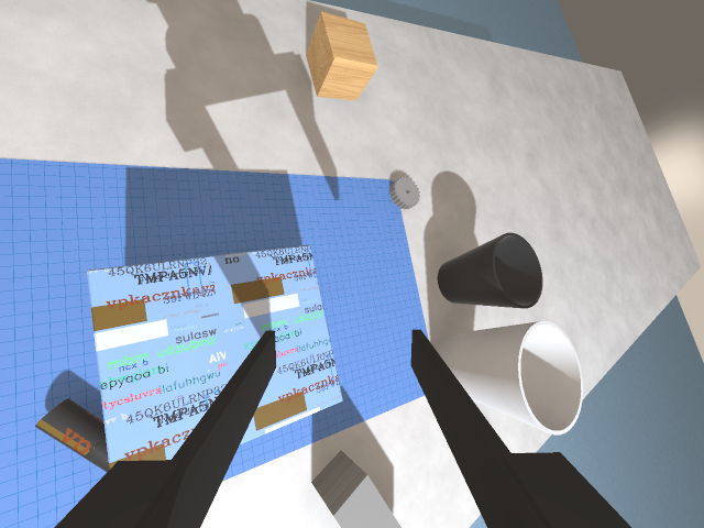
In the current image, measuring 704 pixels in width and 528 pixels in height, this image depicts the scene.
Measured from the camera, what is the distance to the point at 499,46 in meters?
0.547

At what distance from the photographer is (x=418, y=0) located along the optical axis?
6.747 feet

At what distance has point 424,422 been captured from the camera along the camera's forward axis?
0.300 meters

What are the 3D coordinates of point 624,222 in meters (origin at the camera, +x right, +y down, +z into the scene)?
(0.629, -0.095, 0.643)

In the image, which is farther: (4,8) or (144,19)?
(144,19)

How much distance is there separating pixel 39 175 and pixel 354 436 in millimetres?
327

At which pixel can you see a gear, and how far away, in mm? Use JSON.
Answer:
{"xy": [405, 193], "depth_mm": 340}

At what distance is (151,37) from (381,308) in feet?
1.108

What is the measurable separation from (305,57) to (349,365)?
0.352 metres

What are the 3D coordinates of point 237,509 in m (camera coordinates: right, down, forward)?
(-0.088, 0.187, 0.212)

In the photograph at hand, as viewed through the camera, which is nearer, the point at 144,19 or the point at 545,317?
the point at 144,19

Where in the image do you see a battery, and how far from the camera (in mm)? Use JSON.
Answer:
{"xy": [77, 431], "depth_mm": 170}

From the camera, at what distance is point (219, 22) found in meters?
0.288

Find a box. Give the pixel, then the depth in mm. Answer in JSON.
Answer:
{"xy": [202, 340], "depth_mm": 160}

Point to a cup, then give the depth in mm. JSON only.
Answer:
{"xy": [501, 374], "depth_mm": 232}

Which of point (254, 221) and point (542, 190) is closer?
point (254, 221)

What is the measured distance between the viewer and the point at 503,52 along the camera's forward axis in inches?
21.59

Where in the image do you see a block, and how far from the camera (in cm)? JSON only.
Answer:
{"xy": [352, 495], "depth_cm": 20.4}

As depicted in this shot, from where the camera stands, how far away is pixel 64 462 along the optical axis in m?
0.177

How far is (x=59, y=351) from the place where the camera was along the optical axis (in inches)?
7.34

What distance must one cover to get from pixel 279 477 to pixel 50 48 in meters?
0.388

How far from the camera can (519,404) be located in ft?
0.718
